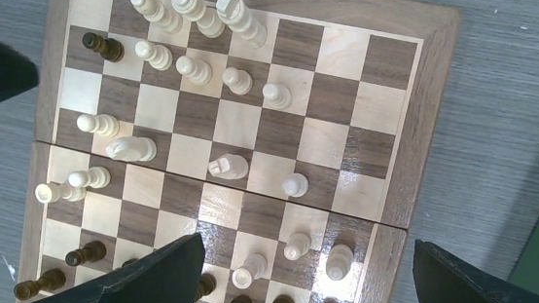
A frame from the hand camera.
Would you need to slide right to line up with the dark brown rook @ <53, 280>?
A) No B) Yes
A)
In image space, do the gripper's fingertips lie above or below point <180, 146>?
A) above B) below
B)
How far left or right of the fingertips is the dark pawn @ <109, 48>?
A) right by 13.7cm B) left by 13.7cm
B)
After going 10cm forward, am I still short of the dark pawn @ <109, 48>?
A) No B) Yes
B)
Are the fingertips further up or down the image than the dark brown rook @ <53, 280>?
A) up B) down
A)
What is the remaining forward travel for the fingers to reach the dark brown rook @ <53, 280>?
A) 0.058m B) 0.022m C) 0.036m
A)
